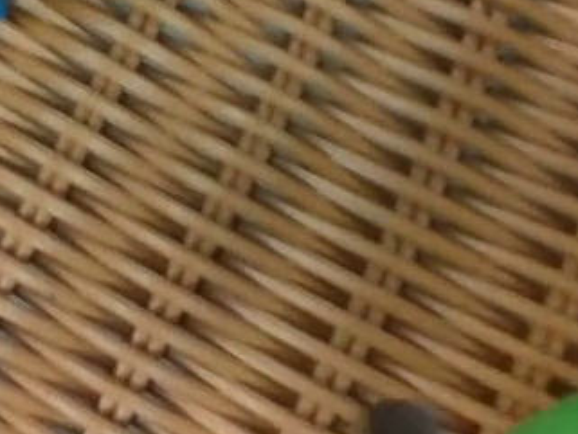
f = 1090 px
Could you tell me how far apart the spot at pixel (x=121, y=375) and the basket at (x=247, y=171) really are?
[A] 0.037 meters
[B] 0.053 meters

[A] 0.037 meters

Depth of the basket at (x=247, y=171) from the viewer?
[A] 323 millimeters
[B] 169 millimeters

[B] 169 millimeters

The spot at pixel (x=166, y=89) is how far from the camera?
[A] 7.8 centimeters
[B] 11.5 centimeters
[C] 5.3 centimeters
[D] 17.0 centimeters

[D] 17.0 centimeters

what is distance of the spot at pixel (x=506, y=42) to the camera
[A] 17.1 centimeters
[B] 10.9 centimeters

[A] 17.1 centimeters

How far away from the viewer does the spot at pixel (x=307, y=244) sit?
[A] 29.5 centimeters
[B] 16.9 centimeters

[B] 16.9 centimeters

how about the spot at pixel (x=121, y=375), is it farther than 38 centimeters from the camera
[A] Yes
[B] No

[B] No

